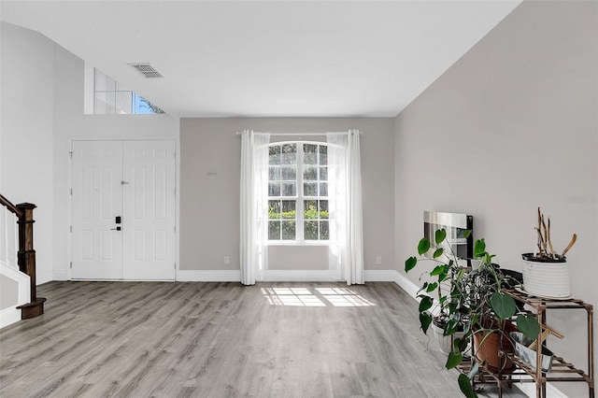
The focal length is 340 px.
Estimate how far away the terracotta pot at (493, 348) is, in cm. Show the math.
Edge pixels: (495, 331), (495, 372)
True size ~ 24.8 cm
Size in pixels = 372 - 331 = 41 px
Depth = focal length * true size / size in pixels = 340 * 24.8 / 41 = 205.7 cm
